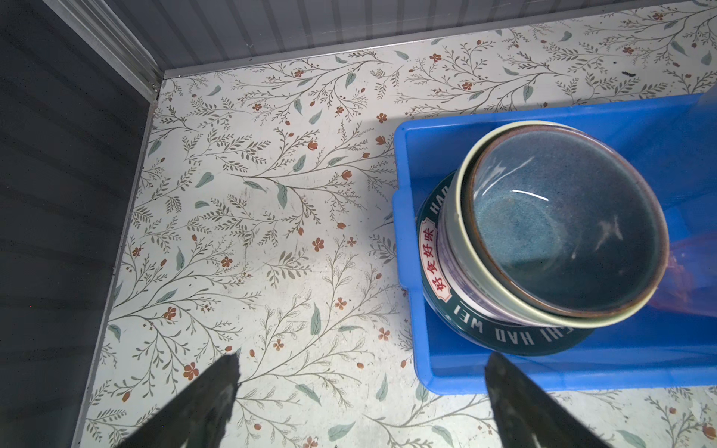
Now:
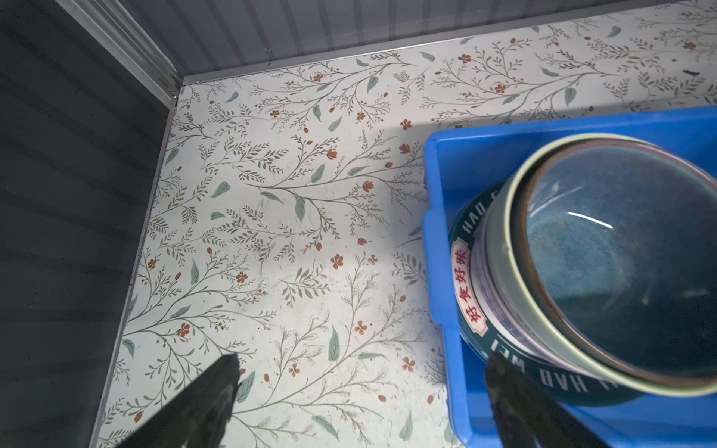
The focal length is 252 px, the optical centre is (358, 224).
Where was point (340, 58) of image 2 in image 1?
[320, 55]
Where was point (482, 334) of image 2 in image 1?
[446, 300]
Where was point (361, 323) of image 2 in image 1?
[340, 299]
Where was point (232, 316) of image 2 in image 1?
[218, 298]
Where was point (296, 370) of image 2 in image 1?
[280, 344]
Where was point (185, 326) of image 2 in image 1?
[171, 309]
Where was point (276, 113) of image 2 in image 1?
[258, 107]
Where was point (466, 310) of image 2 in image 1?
[433, 281]
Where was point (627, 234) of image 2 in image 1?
[564, 208]
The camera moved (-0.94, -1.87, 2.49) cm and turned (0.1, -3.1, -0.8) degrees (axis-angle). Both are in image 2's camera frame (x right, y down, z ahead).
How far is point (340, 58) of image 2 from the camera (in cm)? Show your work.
In image 1: (320, 55)
Lens distortion: small, but non-square pixels can throw off triangulation
Estimated depth ≈ 43.4 cm
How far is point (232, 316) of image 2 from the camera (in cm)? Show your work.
In image 1: (218, 298)
Lens distortion: small
Corrected for the turn = (218, 298) rotated by (-0.1, 3.1, 0.8) degrees = (234, 295)
Shift in y = 295 − 316 = -21 px
Pixels from centre = 295 − 224 = 71 px
Depth = (focal length × move down − pixels from centre × move ahead) ÷ shift = (252 × (-1.87) − 71 × 2.49) ÷ (-21) = (-471.24 − 176.79) ÷ (-21) = -648.03 ÷ (-21) = 30.9 cm
